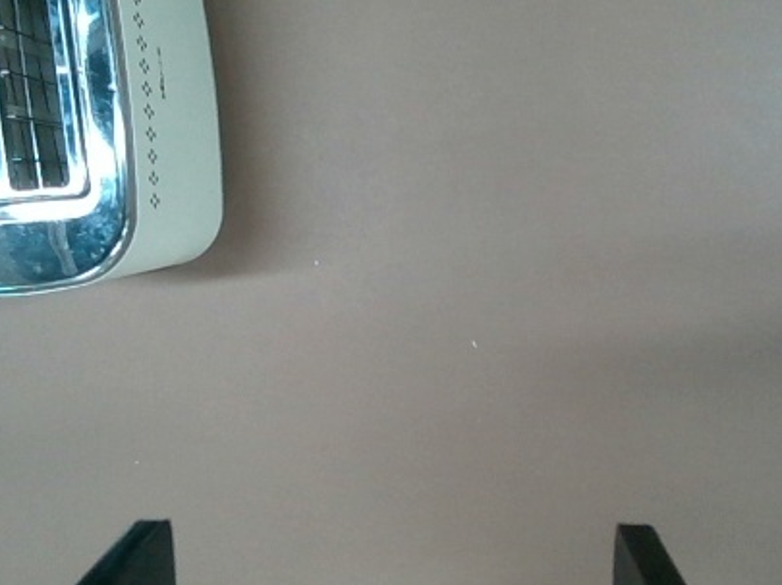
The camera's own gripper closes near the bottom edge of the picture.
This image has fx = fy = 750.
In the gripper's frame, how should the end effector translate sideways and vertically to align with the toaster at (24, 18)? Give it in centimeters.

left 23.4, up 19.5

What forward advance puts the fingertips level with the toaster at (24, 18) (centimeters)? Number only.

28.8

